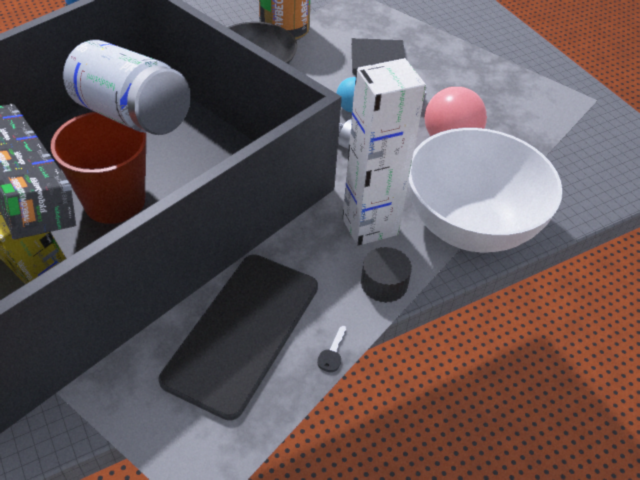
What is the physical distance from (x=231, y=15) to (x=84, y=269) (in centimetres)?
54.7

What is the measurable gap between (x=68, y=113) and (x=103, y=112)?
18.7cm

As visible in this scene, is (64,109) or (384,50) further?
(384,50)

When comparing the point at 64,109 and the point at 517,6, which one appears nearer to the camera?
the point at 64,109

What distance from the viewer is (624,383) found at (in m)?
1.496

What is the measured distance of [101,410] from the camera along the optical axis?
0.566 metres

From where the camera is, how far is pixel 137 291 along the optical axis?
0.581 meters

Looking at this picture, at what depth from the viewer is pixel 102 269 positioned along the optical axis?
20.99 inches

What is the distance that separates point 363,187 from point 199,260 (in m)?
0.159

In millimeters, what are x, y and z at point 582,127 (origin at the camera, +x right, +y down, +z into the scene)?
(306, -131, 827)

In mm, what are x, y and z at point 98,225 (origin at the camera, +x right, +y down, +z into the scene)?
(-216, -14, 692)

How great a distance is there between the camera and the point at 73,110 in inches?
31.57

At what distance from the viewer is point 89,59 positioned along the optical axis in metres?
0.633

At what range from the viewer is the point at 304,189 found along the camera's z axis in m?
0.695

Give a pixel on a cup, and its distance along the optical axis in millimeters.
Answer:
[102,151], 704 millimeters

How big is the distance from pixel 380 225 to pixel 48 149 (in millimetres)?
368

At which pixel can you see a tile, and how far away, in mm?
(375, 52), 895 mm

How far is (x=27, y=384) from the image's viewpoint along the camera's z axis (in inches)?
21.31

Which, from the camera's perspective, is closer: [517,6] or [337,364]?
[337,364]
